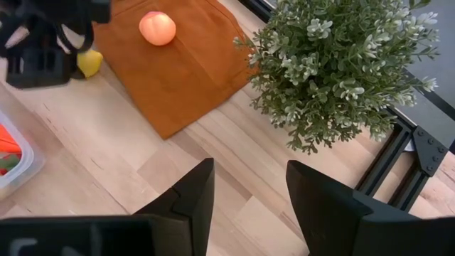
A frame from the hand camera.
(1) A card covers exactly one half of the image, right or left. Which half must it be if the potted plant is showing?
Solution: left
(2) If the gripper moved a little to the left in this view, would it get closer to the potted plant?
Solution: no
